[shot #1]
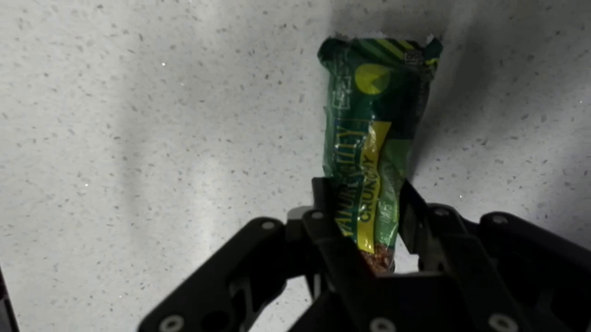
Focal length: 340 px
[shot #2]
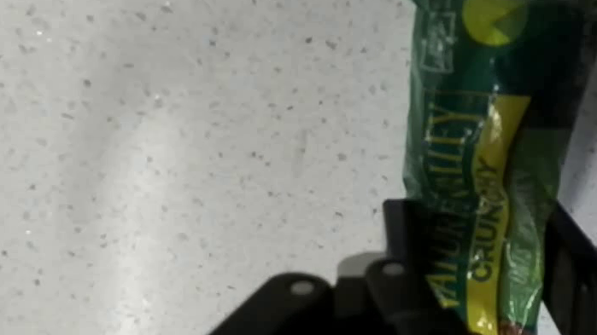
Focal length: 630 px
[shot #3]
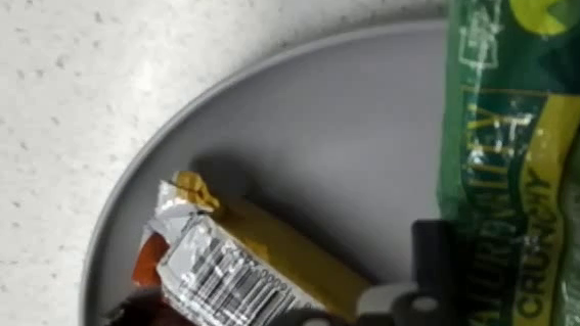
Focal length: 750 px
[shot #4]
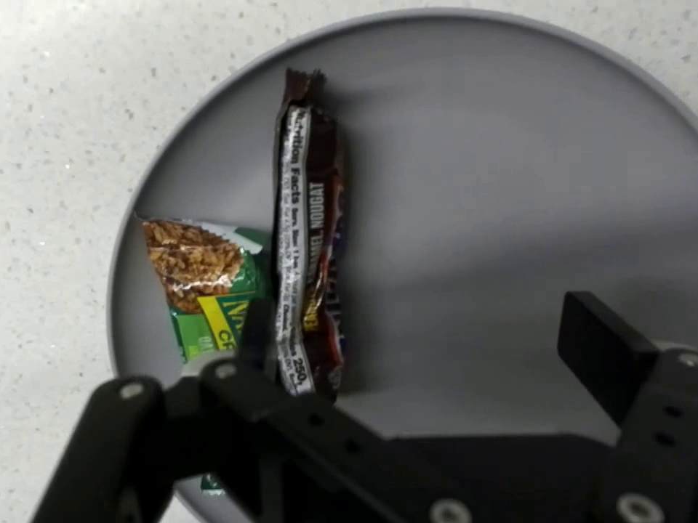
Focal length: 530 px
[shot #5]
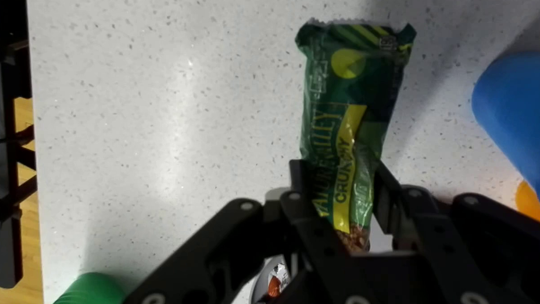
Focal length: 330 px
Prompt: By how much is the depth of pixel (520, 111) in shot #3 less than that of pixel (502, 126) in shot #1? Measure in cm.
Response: 3.7cm

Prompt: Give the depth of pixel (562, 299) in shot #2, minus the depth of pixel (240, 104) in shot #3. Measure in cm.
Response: -8.0cm

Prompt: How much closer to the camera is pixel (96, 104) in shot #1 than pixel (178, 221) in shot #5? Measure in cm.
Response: 12.1cm

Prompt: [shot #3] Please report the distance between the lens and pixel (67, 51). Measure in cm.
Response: 23.9cm

